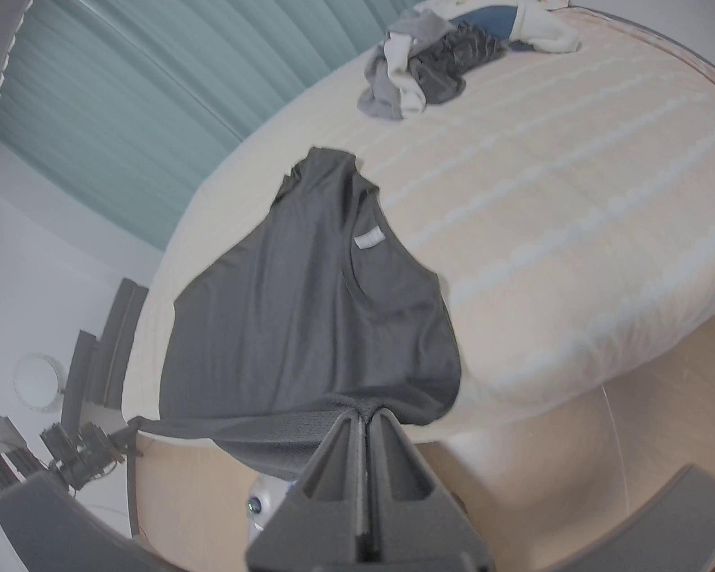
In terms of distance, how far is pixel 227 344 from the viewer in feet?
1.110

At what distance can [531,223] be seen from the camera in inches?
6.85

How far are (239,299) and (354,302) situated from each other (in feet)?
0.779

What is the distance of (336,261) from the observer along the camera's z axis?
0.901ft

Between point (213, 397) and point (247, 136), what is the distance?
1812 mm

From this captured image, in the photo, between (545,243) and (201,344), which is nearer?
(545,243)

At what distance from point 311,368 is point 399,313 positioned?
108mm

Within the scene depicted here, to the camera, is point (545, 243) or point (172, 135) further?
point (172, 135)

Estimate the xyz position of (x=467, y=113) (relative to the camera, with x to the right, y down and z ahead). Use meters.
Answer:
(0.162, -0.258, 0.281)

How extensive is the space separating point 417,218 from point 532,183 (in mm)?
126

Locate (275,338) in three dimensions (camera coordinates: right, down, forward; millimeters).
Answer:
(-102, 65, 280)

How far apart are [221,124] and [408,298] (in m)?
1.922

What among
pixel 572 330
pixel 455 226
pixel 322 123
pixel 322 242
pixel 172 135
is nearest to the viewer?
pixel 572 330

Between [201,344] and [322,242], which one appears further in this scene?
[201,344]

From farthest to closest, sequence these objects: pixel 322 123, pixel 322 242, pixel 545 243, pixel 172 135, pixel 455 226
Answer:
pixel 172 135
pixel 322 123
pixel 322 242
pixel 455 226
pixel 545 243

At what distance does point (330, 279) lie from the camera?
269 mm

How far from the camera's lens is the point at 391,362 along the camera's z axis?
193mm

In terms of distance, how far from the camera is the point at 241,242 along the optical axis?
0.461m

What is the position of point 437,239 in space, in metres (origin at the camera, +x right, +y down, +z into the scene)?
(0.079, -0.046, 0.221)

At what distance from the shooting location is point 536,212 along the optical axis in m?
0.175

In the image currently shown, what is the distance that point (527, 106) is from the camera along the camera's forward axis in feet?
0.746

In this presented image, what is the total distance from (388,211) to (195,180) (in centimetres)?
213.7

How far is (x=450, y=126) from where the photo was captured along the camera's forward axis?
28.5 cm
